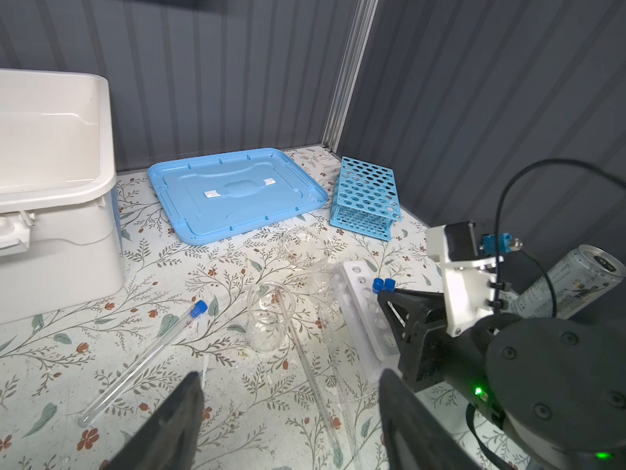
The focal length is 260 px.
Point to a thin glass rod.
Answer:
[313,386]

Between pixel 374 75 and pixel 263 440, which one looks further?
pixel 374 75

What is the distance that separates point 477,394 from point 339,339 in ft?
0.60

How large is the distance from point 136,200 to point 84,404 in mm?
327

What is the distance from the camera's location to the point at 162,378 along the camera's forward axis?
0.28 meters

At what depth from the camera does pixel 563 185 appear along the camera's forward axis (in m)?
0.51

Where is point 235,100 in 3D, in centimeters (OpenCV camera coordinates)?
(-18.9, -30.1, 61.8)

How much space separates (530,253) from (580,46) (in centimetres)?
33.2

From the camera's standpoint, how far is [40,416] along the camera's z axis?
0.756 feet

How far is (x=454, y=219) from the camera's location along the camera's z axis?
26.20 inches

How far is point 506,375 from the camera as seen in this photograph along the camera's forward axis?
15.3cm

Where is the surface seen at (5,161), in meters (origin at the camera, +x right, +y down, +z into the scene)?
(-0.501, -0.112, 0.383)

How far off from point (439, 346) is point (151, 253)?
0.40 m

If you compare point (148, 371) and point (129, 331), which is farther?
point (129, 331)

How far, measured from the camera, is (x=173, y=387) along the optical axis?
278 millimetres

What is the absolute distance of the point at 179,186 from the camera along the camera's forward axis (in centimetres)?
51.4

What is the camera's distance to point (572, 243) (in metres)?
0.52

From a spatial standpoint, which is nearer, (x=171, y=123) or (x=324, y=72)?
(x=171, y=123)

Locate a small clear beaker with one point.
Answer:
(269, 321)
